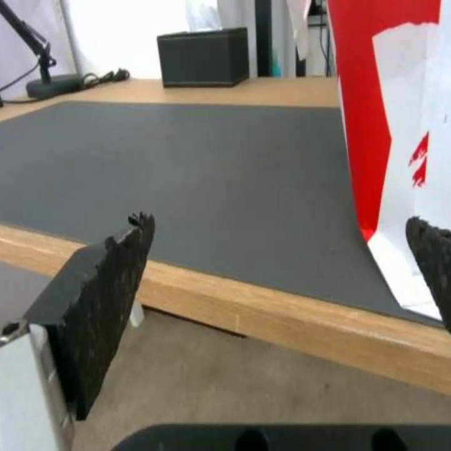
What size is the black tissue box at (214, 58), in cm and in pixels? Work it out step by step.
Physical span ≈ 22.2 cm
Opposite edges: (160, 63), (248, 55)
Span in the image = √((248 - 160)² + (63 - 55)²) = 88 px
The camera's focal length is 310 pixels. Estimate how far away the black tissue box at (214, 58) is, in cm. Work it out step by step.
Distance = focal length × physical span / span in the image = 310 × 22.2 / 88 = 78.2 cm
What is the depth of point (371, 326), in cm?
20.6
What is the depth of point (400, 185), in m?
0.190
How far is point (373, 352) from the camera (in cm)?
20.6
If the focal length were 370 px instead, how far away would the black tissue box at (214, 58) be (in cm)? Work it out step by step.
Distance = focal length × physical span / span in the image = 370 × 22.2 / 88 = 93.3 cm
